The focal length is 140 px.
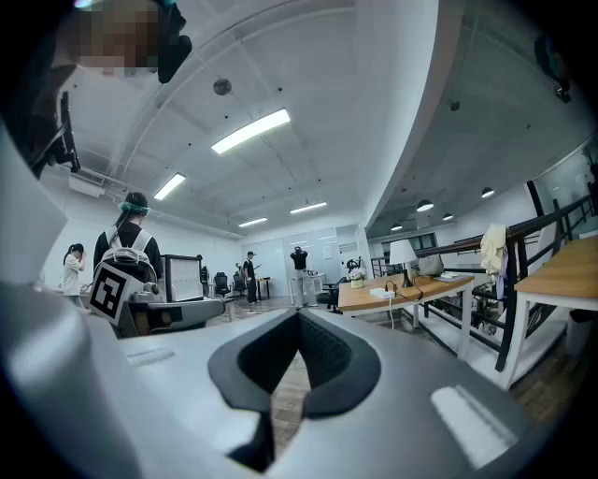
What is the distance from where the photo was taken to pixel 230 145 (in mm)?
1691

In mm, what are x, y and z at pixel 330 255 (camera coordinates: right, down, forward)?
(1117, 577, 4876)

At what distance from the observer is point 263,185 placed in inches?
166.45

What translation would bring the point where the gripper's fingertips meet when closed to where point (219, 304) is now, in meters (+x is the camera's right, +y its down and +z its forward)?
(-0.108, 0.041, 0.072)

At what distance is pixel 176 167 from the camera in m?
2.627

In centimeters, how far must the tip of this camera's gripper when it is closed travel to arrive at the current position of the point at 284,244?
532.8

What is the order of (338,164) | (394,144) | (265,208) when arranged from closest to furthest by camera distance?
(394,144), (338,164), (265,208)

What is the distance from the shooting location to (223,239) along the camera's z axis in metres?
5.437

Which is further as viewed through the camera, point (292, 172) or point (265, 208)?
point (265, 208)

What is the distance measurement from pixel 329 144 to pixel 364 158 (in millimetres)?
898

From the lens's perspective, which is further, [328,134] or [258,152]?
[258,152]

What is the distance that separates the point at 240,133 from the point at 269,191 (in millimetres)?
3038

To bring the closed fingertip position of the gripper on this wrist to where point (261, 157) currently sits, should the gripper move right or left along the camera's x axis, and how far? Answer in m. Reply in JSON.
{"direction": "left", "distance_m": 0.915}

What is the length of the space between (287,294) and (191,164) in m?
4.948

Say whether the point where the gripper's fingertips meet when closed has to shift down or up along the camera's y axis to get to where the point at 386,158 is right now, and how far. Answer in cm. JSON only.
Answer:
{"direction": "up", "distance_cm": 132.7}

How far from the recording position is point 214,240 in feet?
16.474

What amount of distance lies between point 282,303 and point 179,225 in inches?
165.35

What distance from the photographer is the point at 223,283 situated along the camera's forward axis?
4.710m

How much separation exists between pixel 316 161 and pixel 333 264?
3.308m

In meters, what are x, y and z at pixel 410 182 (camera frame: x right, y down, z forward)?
(3.441, -1.739, 3.495)

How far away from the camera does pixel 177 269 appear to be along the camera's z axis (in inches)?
43.20

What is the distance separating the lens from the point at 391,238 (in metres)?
5.697

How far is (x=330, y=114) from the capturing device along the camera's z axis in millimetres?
2165

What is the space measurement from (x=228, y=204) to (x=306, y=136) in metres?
3.682

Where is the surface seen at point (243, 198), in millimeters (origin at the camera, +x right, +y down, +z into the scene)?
(-1968, -1453, 4746)

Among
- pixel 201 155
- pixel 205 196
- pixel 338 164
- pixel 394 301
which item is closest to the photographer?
pixel 394 301
